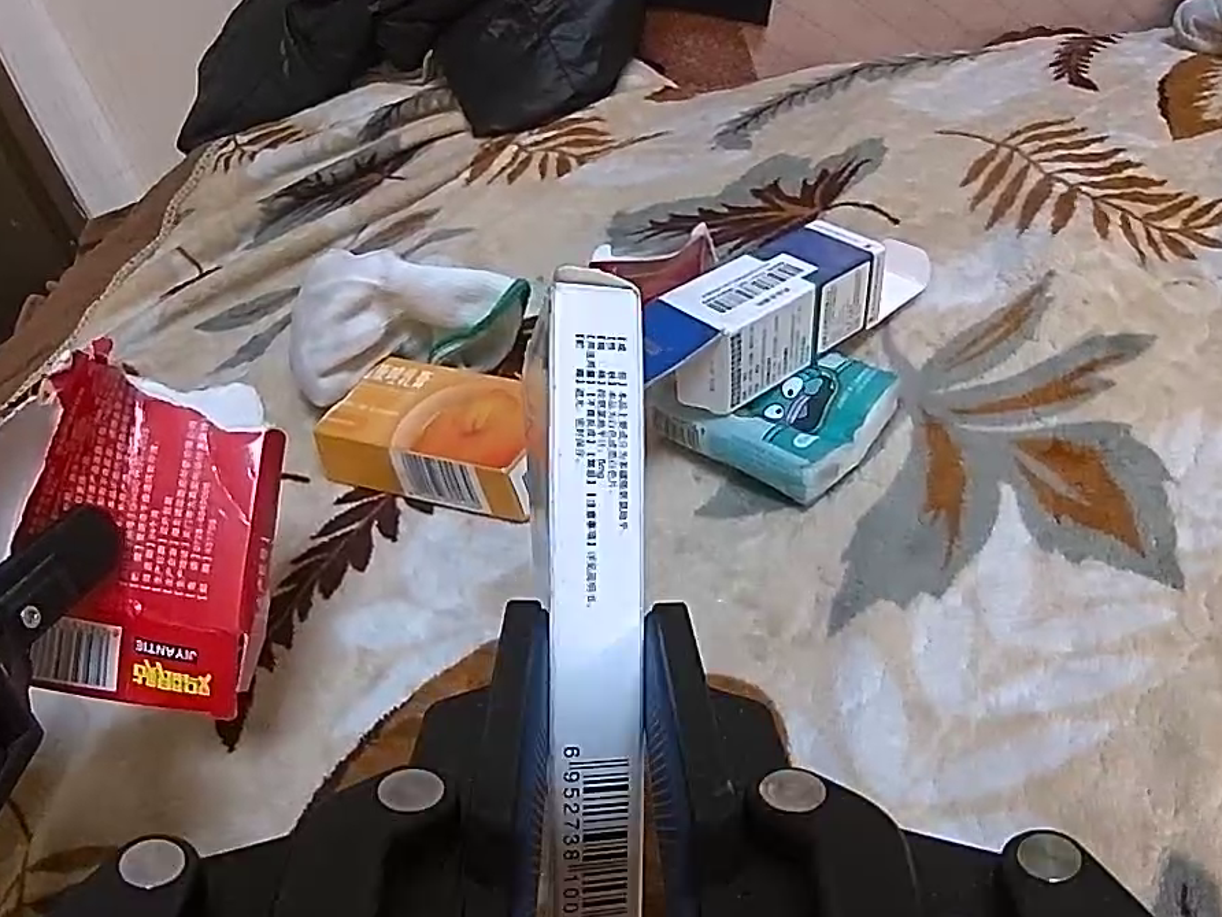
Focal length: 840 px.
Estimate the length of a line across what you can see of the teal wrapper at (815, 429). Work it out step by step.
Physical size ≈ 6.8 cm
Edges: (693, 452), (893, 415)
Apparent size = √((893 - 693)² + (452 - 415)²) = 203 px
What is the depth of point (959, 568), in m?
0.218
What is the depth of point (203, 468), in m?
0.199
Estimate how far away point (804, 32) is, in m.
0.583
